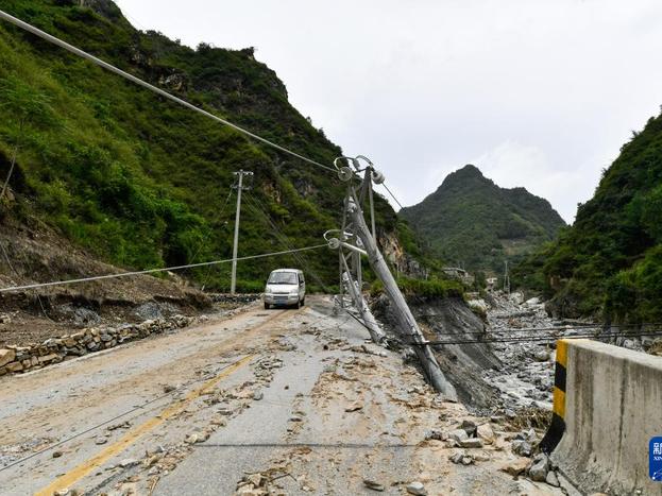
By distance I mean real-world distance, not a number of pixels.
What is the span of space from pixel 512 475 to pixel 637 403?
52.6 inches

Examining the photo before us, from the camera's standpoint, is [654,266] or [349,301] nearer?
[349,301]

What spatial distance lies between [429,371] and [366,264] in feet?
112

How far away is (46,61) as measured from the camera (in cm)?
3207

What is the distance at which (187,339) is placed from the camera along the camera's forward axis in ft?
37.6

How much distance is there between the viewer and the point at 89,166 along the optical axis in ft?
61.3

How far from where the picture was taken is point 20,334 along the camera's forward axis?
29.4 feet

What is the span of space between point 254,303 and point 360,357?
14.8 metres

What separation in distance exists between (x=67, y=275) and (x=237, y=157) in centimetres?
3188

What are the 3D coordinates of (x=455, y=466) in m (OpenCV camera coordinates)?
(1.19, 2.10, 3.79)

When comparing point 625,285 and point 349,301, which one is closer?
point 349,301

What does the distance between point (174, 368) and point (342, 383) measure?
3506mm

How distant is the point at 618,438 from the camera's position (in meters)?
2.87

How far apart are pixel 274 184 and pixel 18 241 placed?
32964mm

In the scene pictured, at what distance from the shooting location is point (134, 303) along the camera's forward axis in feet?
44.5

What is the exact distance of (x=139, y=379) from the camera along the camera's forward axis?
7.21 metres

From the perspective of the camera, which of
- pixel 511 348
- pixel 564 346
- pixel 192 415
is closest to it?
pixel 564 346

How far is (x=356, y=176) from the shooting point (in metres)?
11.2

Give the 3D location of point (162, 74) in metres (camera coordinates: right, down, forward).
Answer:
(-20.30, -20.81, 47.92)

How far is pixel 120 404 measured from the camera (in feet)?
19.0

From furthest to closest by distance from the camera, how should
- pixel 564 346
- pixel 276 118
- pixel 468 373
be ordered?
pixel 276 118
pixel 468 373
pixel 564 346

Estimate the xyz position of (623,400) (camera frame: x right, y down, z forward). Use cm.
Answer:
(213, 111, 285)

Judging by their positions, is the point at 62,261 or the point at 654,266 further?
the point at 654,266
